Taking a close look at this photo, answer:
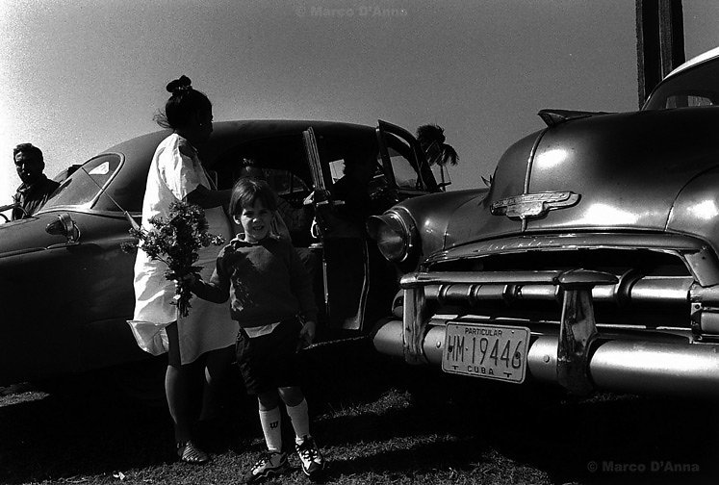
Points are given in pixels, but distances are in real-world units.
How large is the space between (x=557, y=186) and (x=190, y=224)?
1443 millimetres

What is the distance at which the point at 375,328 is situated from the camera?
10.7ft

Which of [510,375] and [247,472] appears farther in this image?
[247,472]

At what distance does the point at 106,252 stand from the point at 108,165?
72 centimetres

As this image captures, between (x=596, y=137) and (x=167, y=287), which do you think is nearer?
(x=596, y=137)

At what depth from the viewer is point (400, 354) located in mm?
2994

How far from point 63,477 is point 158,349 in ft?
2.29

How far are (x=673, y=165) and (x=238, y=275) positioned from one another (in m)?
1.70

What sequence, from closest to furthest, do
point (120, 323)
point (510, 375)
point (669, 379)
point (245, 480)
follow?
point (669, 379) → point (510, 375) → point (245, 480) → point (120, 323)

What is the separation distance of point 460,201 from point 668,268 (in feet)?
3.88

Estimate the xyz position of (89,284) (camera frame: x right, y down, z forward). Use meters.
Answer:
(-1.38, 0.21, 3.59)

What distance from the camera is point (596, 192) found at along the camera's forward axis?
8.32ft

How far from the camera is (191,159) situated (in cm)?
323

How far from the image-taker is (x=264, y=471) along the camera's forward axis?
282 centimetres

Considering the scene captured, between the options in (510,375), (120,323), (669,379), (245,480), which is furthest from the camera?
(120,323)

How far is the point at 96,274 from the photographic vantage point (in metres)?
3.62

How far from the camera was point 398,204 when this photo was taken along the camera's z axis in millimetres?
3510

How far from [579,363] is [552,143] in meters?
0.97

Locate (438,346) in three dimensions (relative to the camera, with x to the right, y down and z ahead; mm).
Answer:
(308, 408, 2746)

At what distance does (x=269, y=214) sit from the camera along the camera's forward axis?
297 cm

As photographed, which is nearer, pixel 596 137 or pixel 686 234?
pixel 686 234

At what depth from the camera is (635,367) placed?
2.06 m

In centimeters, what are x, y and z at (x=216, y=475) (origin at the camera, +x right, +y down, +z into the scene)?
(-61, 100, 300)
